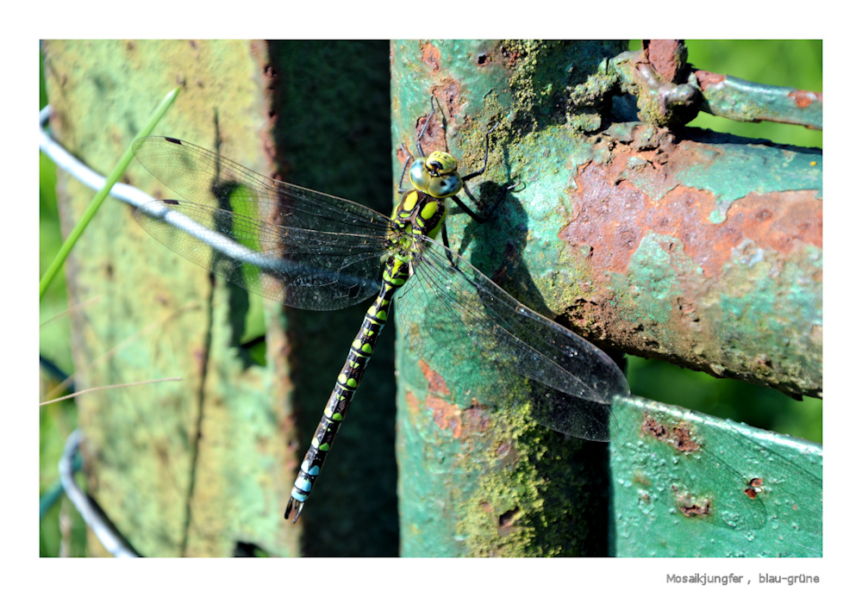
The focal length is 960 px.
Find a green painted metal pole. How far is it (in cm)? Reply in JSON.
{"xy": [596, 275], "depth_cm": 14.8}
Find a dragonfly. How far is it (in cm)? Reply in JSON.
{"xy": [385, 271], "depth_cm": 19.3}
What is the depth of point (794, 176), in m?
0.135
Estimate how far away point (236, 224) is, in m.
0.193
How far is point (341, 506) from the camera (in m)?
0.219
